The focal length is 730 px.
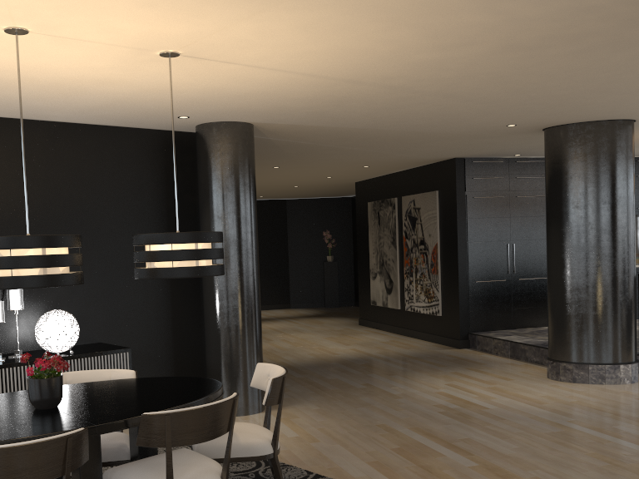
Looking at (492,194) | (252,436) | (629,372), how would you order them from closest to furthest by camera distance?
(252,436)
(629,372)
(492,194)

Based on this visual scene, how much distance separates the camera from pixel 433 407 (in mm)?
6922

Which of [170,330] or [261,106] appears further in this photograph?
[170,330]

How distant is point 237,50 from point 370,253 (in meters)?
9.26

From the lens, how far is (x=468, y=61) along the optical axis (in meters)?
4.95

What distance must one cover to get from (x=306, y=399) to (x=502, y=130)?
11.8 feet

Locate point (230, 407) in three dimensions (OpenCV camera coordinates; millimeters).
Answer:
(-461, 865, 3727)

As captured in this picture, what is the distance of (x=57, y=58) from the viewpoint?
4.36 m

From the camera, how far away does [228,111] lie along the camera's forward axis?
20.7 feet

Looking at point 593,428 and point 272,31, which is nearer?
point 272,31

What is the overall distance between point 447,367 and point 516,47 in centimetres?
524

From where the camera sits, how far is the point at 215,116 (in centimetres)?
648

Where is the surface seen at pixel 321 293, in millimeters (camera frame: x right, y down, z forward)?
(49, 1369, 18371)

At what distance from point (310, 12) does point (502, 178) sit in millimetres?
7568

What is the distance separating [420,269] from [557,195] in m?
3.85

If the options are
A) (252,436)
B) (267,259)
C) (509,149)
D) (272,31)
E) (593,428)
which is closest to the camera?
(272,31)

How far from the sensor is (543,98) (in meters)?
6.39

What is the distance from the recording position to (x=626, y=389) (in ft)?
24.5

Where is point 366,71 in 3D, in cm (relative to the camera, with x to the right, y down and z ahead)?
(31, -114, 507)

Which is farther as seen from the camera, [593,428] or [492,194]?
[492,194]

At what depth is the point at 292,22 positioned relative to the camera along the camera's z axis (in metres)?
3.90

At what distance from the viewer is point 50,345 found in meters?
5.73

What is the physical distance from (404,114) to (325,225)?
11582 millimetres
